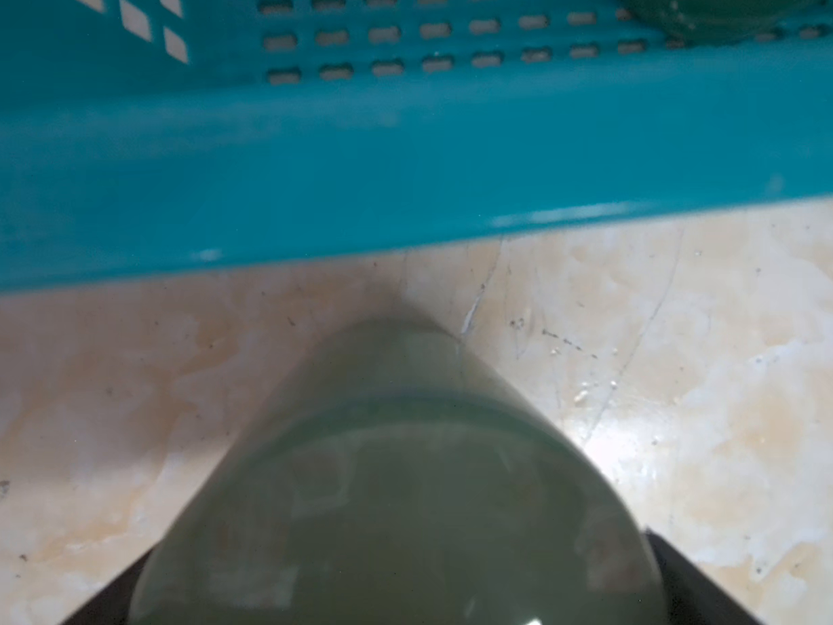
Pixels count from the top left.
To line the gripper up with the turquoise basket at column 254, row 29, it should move 4.4 cm left and 9.4 cm up.
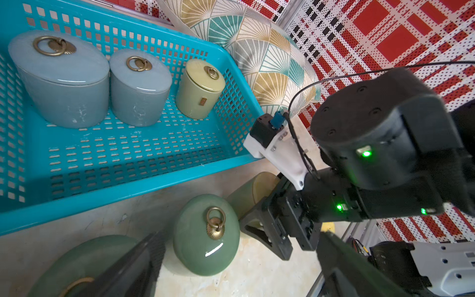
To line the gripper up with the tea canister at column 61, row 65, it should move 19.2 cm left and 8.0 cm up.
